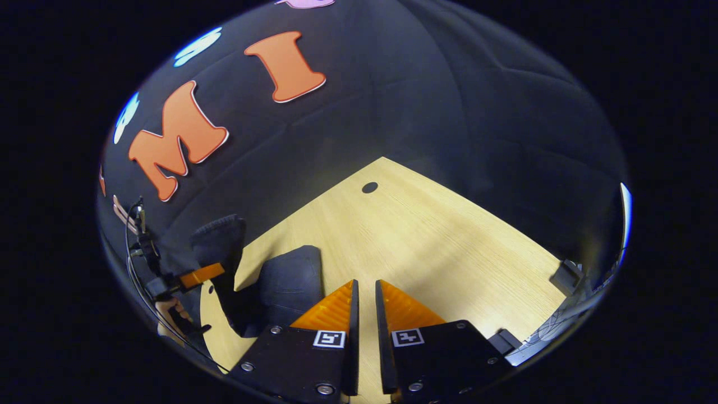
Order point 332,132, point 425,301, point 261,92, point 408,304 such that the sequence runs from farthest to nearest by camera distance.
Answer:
point 332,132 → point 261,92 → point 425,301 → point 408,304

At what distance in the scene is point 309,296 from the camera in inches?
12.65

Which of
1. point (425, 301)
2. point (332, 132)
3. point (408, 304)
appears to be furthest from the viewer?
point (332, 132)

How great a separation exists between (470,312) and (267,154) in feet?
2.330

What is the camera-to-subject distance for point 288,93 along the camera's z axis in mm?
437

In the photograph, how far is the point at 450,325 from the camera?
0.201 ft

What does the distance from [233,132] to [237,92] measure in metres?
0.154

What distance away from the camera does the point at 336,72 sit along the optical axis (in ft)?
1.509

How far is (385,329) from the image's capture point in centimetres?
7.5

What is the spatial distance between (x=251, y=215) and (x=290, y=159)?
0.294 meters

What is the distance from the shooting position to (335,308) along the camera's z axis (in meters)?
0.098

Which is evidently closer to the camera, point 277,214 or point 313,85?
point 313,85

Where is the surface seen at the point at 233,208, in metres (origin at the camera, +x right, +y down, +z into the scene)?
(-0.477, 0.008, 0.556)

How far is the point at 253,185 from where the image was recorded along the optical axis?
562mm

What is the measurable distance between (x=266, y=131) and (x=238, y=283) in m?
0.622

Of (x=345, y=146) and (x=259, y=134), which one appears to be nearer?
(x=259, y=134)

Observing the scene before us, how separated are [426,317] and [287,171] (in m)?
0.643

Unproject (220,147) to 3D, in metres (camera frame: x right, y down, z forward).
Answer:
(-0.442, -0.213, 0.414)

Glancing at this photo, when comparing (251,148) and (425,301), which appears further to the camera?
(251,148)

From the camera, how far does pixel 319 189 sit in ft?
2.354

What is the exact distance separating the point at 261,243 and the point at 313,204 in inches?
11.28

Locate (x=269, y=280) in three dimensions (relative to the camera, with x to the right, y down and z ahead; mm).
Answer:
(-239, 221, 396)

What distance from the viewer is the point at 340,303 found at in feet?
0.345
